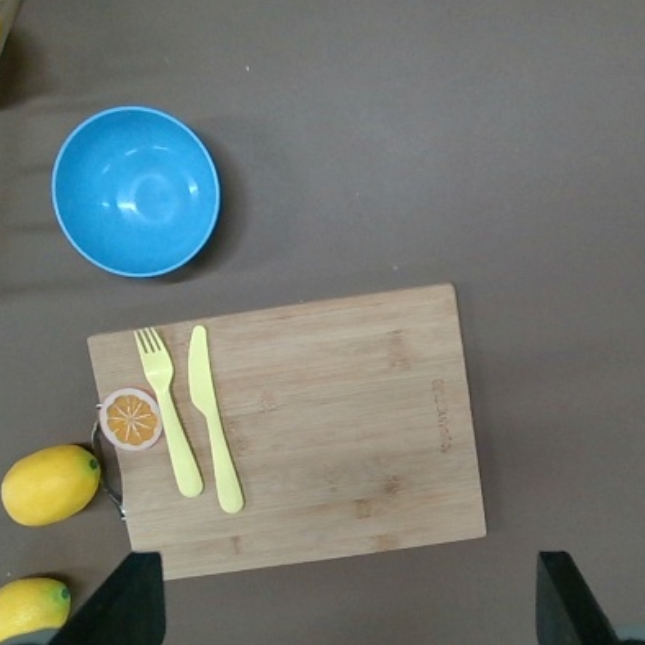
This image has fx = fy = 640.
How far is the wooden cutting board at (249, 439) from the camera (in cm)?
58.0
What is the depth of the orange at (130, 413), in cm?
58.8
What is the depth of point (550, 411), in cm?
58.3
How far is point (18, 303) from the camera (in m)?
0.570
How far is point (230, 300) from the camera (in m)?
0.569
